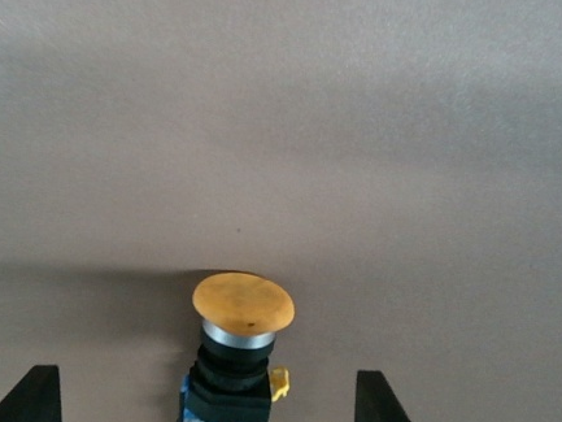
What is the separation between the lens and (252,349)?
186 mm

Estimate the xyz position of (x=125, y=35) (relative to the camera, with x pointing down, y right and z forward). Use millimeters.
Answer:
(-63, -56, 177)

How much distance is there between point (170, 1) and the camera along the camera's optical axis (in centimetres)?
17.6

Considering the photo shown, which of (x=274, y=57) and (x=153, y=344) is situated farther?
(x=153, y=344)

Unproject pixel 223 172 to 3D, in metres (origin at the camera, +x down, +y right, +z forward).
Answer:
(-0.015, -0.023, 0.196)

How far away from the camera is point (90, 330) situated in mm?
207

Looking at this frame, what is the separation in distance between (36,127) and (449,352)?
19.9cm

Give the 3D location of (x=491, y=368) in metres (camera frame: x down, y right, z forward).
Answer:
(0.072, 0.096, 0.238)

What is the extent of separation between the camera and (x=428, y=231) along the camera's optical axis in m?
0.215

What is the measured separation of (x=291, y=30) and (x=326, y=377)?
149 mm

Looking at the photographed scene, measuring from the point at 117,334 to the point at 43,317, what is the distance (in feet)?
0.103

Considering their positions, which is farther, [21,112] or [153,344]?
[153,344]

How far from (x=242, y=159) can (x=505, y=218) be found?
11.3 centimetres

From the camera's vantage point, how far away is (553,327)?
0.774 ft

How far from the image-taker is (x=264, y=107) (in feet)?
0.626

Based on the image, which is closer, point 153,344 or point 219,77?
point 219,77

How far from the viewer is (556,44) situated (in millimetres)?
199

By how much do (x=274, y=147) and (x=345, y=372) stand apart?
0.353 feet

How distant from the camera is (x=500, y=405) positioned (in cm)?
24.5

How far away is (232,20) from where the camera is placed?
181 mm

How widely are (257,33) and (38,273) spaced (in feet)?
0.421
